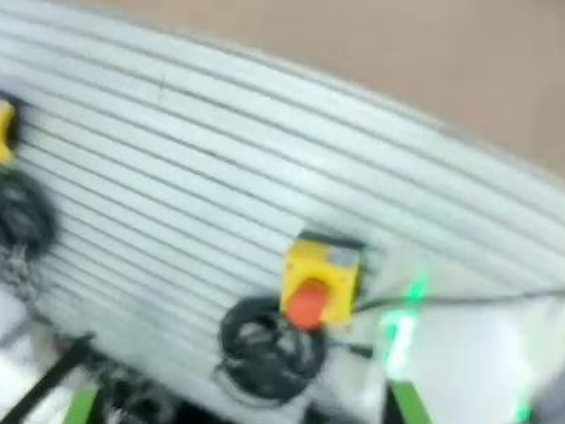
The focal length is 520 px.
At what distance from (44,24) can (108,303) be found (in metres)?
0.43

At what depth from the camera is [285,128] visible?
526 millimetres

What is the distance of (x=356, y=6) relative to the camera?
1.031 feet

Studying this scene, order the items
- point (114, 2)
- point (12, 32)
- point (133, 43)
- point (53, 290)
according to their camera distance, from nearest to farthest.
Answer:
point (114, 2)
point (133, 43)
point (12, 32)
point (53, 290)

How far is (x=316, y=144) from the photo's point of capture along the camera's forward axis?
521 millimetres

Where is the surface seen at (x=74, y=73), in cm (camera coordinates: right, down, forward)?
(-25.2, -17.5, 58.7)

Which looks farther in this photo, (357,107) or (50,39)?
(50,39)

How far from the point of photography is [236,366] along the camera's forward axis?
0.66 meters

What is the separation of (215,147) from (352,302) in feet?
0.74

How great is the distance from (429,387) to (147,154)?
0.41 metres

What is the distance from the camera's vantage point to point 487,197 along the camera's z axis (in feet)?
1.57

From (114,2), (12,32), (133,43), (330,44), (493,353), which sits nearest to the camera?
(330,44)

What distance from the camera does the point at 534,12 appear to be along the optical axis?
0.904 feet

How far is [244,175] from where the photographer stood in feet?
1.87

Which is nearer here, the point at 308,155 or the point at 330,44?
the point at 330,44

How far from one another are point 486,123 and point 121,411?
73.8cm

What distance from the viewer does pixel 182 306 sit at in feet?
2.33

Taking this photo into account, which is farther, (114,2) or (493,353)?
(493,353)

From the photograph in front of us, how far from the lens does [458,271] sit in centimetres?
52.3

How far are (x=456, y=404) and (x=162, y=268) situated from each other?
422 millimetres

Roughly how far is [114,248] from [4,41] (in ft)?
1.08

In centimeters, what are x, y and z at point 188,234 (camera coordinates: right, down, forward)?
(-11.8, 2.7, 64.2)

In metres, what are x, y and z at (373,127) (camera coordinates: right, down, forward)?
(0.088, -0.082, 0.491)
